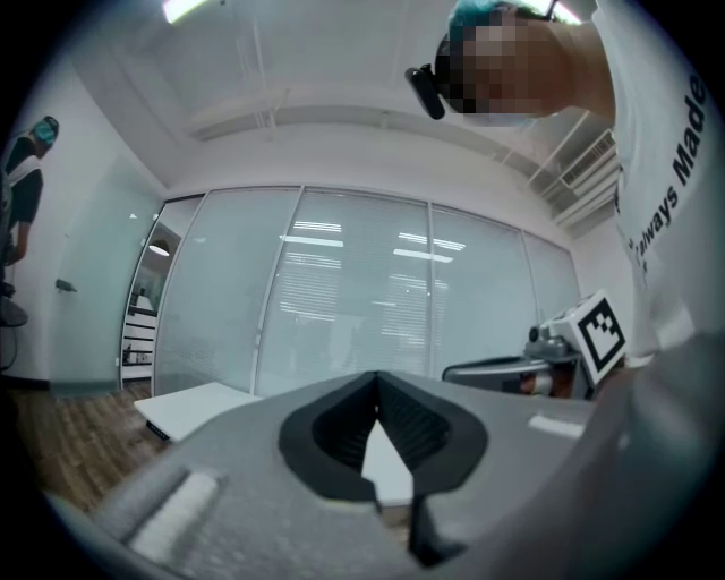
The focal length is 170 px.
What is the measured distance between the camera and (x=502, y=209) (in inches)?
58.09

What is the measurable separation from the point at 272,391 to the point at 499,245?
219.4cm

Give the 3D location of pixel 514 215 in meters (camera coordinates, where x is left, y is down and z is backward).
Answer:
(-1.667, -0.829, -1.474)

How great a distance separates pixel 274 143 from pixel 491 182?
8.685 feet

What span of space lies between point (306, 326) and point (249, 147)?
2334 millimetres

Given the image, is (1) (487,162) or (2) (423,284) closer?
(2) (423,284)

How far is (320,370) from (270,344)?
36.7 cm

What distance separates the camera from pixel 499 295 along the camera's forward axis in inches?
48.34

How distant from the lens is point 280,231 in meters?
1.218

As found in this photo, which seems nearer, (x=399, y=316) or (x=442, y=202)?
(x=399, y=316)

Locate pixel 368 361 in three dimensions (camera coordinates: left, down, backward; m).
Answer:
(-0.015, 0.456, -1.022)

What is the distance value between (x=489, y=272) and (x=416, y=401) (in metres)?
1.596

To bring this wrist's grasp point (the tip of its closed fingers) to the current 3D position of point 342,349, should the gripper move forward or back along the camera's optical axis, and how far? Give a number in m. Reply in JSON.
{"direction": "forward", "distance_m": 0.920}

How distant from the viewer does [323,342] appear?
1.033 meters

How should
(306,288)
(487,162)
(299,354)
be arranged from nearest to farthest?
(299,354)
(306,288)
(487,162)

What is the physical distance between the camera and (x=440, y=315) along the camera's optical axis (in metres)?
1.141

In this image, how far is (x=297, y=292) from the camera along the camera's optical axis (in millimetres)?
1106

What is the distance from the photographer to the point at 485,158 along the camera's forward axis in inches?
68.67

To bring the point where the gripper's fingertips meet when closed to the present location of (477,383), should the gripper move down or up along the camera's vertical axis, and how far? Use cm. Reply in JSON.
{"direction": "down", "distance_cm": 3.7}

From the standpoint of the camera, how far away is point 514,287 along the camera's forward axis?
4.146 ft

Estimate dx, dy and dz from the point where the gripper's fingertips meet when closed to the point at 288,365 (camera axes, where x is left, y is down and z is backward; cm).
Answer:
(50.1, 42.8, -86.4)

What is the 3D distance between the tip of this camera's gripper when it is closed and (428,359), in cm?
111.1

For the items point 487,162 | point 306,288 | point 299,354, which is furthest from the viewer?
point 487,162

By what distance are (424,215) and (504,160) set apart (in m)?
1.899

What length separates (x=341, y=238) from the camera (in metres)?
1.239

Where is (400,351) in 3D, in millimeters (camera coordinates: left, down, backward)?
(-220, 403, -1054)
